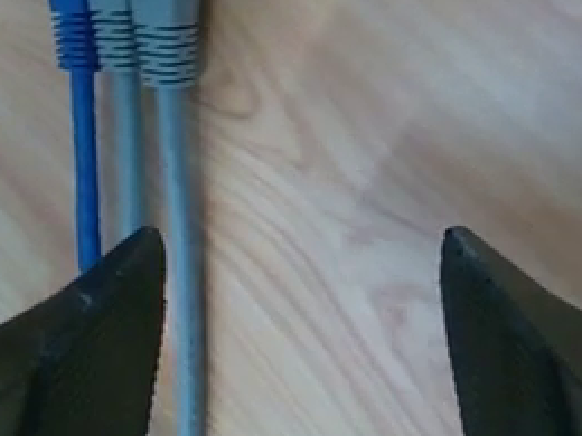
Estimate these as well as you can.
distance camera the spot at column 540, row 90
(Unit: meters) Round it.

0.15

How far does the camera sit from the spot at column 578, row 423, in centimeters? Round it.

8

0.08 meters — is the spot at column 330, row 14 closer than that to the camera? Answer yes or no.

No

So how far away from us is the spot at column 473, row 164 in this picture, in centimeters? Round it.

16

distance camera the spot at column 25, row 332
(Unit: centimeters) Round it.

10

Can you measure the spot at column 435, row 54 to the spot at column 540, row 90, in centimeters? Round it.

2

